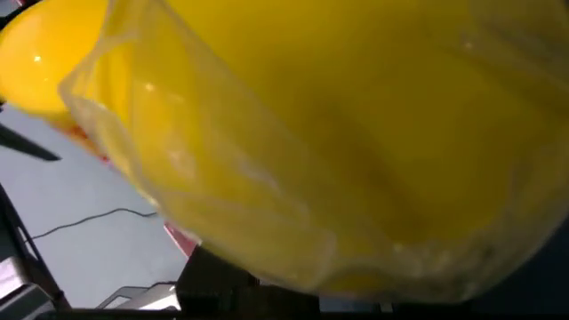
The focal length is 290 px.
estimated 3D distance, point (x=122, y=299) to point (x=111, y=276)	0.29 m
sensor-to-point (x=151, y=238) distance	1.25 m
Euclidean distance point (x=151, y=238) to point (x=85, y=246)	0.30 m
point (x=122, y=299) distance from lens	0.99 m
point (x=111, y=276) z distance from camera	1.22 m
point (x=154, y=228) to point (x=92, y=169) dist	0.45 m
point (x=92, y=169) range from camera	1.39 m
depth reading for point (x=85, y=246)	1.28 m
